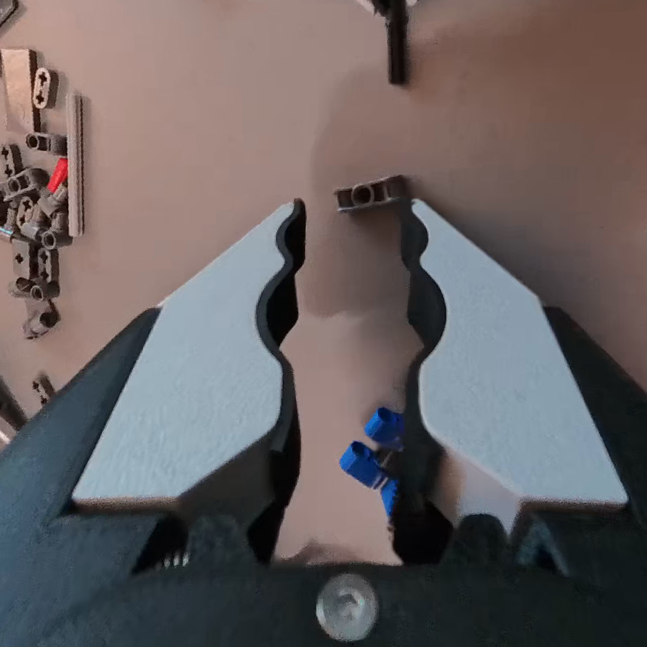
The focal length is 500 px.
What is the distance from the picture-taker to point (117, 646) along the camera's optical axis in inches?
2.06

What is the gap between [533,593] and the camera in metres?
0.053

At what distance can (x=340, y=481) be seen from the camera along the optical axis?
19.1 cm

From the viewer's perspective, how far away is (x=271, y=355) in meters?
0.085

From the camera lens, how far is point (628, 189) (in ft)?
0.405

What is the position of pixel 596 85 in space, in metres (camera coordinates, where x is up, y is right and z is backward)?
(0.063, 0.072, -0.118)

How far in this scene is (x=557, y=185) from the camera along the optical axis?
130 mm

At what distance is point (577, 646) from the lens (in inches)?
1.95

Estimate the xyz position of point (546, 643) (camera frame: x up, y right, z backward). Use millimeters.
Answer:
(-29, 21, -50)

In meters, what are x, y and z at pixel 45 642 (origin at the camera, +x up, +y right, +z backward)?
(-0.029, -0.025, -0.053)

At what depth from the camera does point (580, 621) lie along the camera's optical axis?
0.051 m

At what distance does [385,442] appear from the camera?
16.0 centimetres
